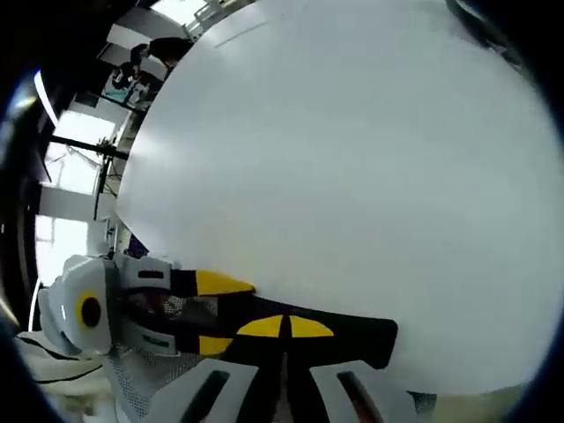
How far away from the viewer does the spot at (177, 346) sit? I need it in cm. 8.7 cm
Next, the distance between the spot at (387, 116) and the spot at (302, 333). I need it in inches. 6.0 in
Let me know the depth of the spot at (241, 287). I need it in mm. 115 mm
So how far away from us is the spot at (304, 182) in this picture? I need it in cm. 13.2 cm
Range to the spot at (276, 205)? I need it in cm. 14.0 cm
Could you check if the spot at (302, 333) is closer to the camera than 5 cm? No
